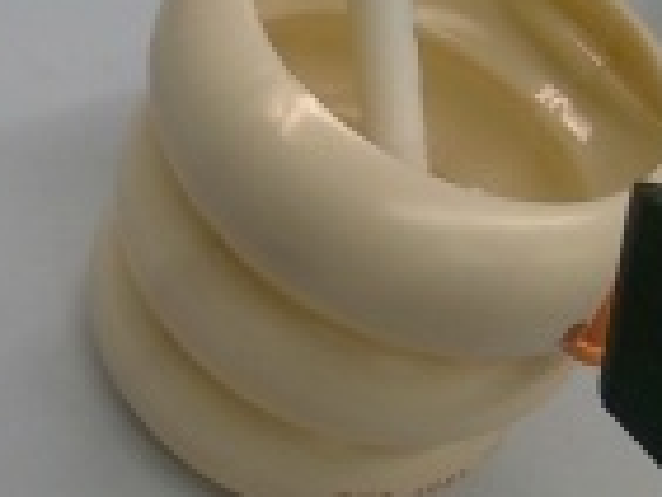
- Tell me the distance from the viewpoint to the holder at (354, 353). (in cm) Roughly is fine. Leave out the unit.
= 17
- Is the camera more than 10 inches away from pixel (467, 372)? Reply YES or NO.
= NO
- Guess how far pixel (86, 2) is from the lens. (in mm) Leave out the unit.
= 302
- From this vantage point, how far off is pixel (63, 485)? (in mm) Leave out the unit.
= 208
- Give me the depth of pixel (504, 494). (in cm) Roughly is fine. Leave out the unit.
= 25
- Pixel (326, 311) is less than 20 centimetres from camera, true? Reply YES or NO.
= YES
